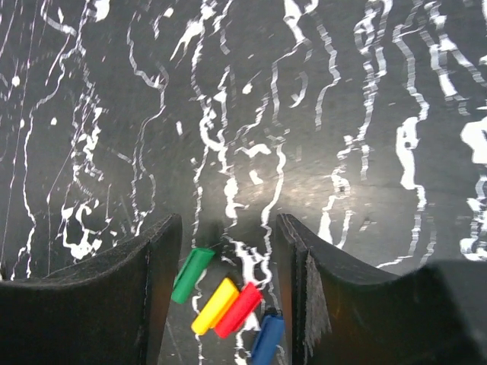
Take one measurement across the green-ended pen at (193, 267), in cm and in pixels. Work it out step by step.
Actual size ~ 4.1 cm
Edges: (174, 300), (205, 248)
Size in pixels = sqrt((205 - 174)**2 + (300 - 248)**2) = 61 px
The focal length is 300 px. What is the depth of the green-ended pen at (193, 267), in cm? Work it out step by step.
Depth = focal length * actual size / size in pixels = 300 * 4.1 / 61 = 20.2 cm
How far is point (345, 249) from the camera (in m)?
0.211
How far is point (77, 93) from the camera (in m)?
0.235
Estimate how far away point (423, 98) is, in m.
0.216
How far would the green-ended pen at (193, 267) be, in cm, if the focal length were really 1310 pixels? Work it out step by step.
Depth = focal length * actual size / size in pixels = 1310 * 4.1 / 61 = 88.0 cm
